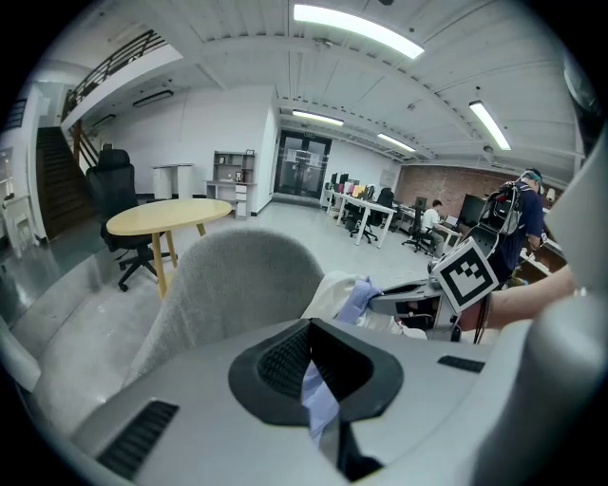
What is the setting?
It is an open office space with desks, chairs and a high white ceiling.
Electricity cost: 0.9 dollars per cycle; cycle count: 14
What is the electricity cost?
0.9 dollars per cycle
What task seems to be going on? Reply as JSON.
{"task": "handling cloth with a gripper"}
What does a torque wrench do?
It tightens a bolt or nut to a chosen torque.
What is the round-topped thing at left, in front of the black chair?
a table with a light yellow top
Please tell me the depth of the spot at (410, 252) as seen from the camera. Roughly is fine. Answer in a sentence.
The camera sees the spot at (410, 252) at a depth of 9 feet.
